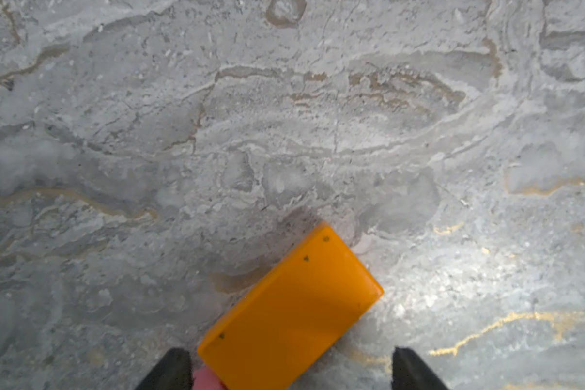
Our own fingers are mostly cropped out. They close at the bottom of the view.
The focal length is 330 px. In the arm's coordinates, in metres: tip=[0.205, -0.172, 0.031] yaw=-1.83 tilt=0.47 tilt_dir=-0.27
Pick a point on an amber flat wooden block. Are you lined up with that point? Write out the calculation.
Amber flat wooden block: pixel (289, 315)
Spot straight below the gripper: (292, 349)
Gap right in the picture ≈ -0.001 m
Gap up in the picture ≈ 0.011 m
Picture right, in the arm's axes = (cos(yaw), sin(yaw)) = (cos(-1.83), sin(-1.83)) = (-0.256, -0.967)
Picture up, in the arm's axes = (-sin(yaw), cos(yaw)) = (0.967, -0.256)
Move = gap right · picture right + gap up · picture up = -0.001 · (-0.256, -0.967) + 0.011 · (0.967, -0.256) = (0.011, -0.002) m
New position = tip + move = (0.205, -0.172) + (0.011, -0.002) = (0.216, -0.174) m
Distance to move = √(0.011² + (-0.002)²) = 0.011 m
Lined up (within 0.02 m)? 0.011 < 0.02, so yes
